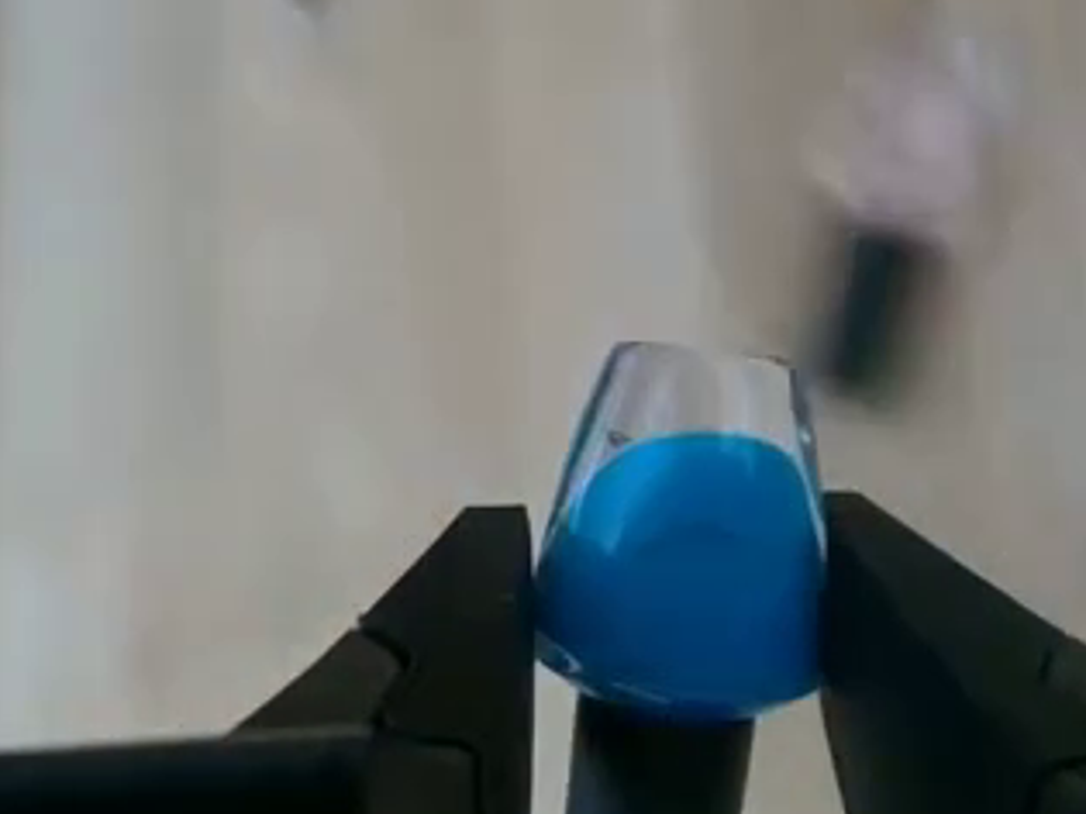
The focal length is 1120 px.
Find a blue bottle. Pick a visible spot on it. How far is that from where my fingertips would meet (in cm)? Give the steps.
Where the fingertips would meet: at (681, 534), depth ≈ 11.0 cm
Blue bottle: at (677, 553), depth ≈ 9.0 cm
Forward = object depth − fingertip depth = 9.0 − 11.0 = -2.0 cm
Right of the fingertips ≈ -0.2 cm
Down from the fingertips ≈ -0.2 cm
Straight-line distance = √(forward² + right² + down²) = √((-2.0)² + (-0.2)² + (-0.2)²) = 2.0 cm
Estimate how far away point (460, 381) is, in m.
0.241
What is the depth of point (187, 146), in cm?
30.1
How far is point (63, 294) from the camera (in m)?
0.327
